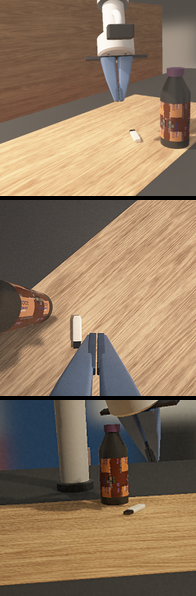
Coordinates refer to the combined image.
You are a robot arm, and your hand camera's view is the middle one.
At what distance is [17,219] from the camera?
0.689 feet

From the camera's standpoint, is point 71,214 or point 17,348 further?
point 71,214

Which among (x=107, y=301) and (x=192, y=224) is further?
(x=192, y=224)

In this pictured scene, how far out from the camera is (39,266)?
0.203 m

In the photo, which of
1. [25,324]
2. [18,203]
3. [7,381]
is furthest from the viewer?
[18,203]

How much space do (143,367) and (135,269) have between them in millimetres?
171

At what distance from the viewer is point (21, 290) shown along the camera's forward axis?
0.121 m

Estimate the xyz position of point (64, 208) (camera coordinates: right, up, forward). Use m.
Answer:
(-0.063, 0.169, 0.216)

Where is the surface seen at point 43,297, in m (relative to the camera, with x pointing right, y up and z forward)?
(-0.081, 0.000, 0.168)

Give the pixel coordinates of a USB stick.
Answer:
[77,331]

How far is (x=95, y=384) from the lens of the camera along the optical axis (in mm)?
188

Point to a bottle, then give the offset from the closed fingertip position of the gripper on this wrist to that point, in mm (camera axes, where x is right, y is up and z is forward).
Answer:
[22, 307], offset (-73, 29, -1)

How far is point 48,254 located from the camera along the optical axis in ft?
0.676

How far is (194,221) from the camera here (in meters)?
0.224

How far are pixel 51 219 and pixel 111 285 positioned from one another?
0.544ft

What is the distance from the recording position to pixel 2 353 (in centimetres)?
18.7

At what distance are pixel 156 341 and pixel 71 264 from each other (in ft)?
0.659

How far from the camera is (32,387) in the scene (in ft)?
0.604

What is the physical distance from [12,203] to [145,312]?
0.315 meters
